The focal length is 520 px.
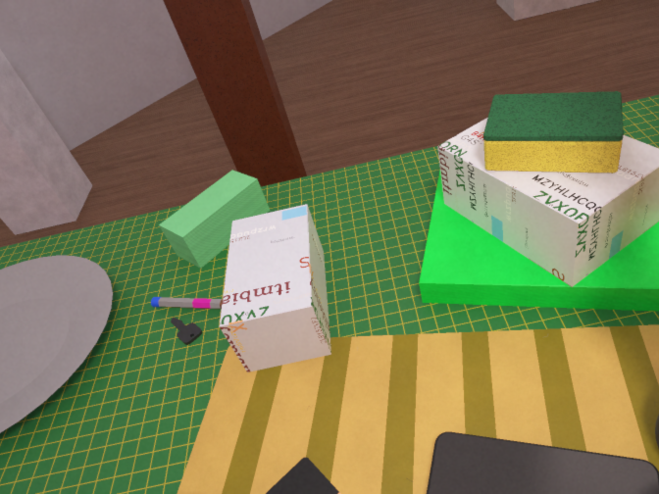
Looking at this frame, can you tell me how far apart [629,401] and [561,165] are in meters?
0.18

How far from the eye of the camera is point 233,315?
424mm

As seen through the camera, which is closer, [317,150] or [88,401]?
[88,401]

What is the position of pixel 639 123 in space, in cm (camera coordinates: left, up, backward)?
(-36.3, 14.4, -58.5)

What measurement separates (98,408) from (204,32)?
1.09 meters

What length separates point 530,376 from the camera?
1.284 feet

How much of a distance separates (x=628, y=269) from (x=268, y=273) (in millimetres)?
297

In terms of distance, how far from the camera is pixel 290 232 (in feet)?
1.59

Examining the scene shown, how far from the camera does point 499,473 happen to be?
33.8 cm

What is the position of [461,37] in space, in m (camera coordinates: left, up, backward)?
(-0.612, 0.969, -2.378)

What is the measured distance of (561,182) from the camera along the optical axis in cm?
39.7

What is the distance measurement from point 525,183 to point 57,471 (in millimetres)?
440

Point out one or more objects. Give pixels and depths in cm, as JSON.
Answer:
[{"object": "block", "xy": [213, 218], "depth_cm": 57.4}, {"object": "box", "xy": [557, 204], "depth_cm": 38.1}, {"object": "plate", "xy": [11, 345], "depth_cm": 55.9}, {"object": "pencil", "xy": [186, 303], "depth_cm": 53.4}]

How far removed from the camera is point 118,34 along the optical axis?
2.40 metres

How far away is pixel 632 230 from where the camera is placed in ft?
1.36

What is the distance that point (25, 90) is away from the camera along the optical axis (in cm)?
185.1
